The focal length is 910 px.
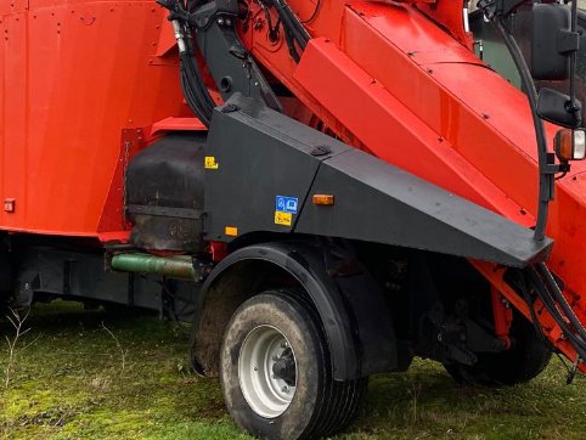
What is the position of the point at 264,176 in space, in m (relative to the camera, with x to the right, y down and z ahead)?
(-0.14, -0.23, 4.79)

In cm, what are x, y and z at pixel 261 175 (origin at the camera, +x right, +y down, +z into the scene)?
(-16, -23, 480)

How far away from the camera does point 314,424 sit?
4562 millimetres

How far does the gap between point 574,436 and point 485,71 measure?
201cm

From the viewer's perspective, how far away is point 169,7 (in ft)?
18.0

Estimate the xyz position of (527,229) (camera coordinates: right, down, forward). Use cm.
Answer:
(100, 4, 380)

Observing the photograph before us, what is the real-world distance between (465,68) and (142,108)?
2258 mm

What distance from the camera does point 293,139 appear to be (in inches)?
185

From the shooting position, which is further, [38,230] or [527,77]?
[38,230]

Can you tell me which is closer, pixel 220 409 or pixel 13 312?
pixel 220 409

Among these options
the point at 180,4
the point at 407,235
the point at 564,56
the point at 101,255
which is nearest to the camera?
the point at 564,56

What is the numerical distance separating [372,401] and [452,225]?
200 cm

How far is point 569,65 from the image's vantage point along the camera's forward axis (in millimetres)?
3444

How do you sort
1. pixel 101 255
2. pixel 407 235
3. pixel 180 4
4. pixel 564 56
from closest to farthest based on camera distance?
pixel 564 56, pixel 407 235, pixel 180 4, pixel 101 255

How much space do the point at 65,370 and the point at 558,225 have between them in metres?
4.11

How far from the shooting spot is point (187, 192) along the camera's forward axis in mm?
5362

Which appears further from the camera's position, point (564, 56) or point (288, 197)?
point (288, 197)

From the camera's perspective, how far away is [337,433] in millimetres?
4771

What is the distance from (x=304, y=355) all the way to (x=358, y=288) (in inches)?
16.4

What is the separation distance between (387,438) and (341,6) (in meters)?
2.29

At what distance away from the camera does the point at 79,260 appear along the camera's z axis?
6.75 m

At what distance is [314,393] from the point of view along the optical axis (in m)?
4.49

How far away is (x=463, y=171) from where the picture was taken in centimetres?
414
